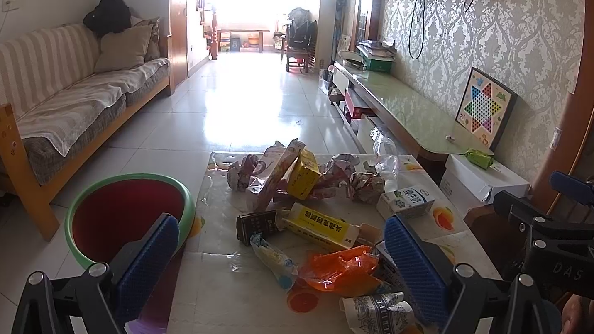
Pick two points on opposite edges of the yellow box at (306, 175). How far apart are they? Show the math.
Physical span ≈ 4.7 cm
Opposite edges: (292, 168), (317, 181)
Span in the image = √((317 - 292)² + (181 - 168)²) = 28 px
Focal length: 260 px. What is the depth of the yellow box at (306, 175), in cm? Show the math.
Distance from the camera = focal length × physical span / span in the image = 260 × 4.7 / 28 = 43.6 cm
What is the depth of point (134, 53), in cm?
173.1
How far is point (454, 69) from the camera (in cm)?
110.0
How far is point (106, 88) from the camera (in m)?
1.227
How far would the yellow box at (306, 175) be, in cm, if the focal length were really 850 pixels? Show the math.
Distance from the camera = focal length × physical span / span in the image = 850 × 4.7 / 28 = 142.7 cm
